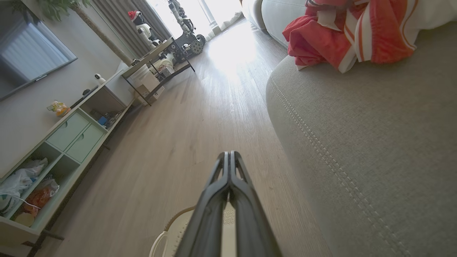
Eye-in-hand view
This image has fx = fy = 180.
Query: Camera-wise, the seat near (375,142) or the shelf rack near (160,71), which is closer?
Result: the seat
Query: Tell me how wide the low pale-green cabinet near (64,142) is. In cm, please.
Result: about 14.7cm
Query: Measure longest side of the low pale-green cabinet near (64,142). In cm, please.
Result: about 35.4cm
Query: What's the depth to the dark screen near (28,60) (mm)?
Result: about 1701mm
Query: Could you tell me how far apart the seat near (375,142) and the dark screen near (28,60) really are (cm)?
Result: about 273.7cm
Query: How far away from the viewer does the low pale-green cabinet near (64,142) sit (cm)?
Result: about 138.5cm
